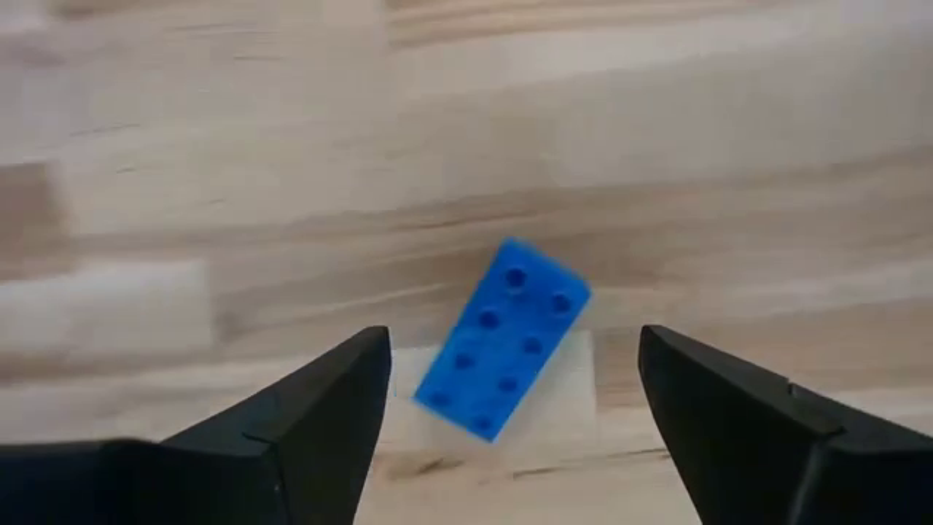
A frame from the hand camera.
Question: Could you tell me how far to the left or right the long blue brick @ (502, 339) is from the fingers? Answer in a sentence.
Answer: The side offset from the fingertips to the long blue brick @ (502, 339) works out to 0.002 meters to the left.

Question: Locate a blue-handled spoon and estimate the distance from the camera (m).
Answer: I can't find the blue-handled spoon in this picture.

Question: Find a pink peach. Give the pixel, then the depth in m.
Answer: I don't see the pink peach anywhere in the frame.

